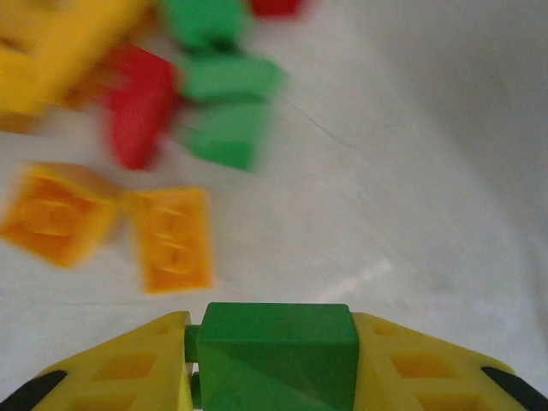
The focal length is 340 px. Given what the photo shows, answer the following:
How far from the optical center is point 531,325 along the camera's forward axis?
21.2 centimetres

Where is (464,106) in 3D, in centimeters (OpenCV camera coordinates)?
(11.1, -5.7, 18.8)

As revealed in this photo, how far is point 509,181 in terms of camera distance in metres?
0.20

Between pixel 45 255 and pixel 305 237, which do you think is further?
pixel 305 237

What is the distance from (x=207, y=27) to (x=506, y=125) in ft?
0.57

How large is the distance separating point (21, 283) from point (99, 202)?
8.1 cm

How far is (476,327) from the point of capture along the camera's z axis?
0.677 ft

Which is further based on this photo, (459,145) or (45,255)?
(459,145)

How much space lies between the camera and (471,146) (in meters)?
0.19

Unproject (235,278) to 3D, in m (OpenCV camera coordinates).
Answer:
(-0.018, 0.039, 0.182)

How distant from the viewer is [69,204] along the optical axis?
0.421ft

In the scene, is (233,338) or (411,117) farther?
(411,117)

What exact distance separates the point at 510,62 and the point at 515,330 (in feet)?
0.54

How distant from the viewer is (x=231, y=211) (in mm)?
177

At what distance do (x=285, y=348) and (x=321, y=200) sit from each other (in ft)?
0.39

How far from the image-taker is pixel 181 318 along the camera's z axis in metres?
0.09

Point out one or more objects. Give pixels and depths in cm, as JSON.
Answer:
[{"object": "green brick", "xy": [276, 343], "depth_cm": 7.1}]

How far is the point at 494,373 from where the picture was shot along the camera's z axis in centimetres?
6.1
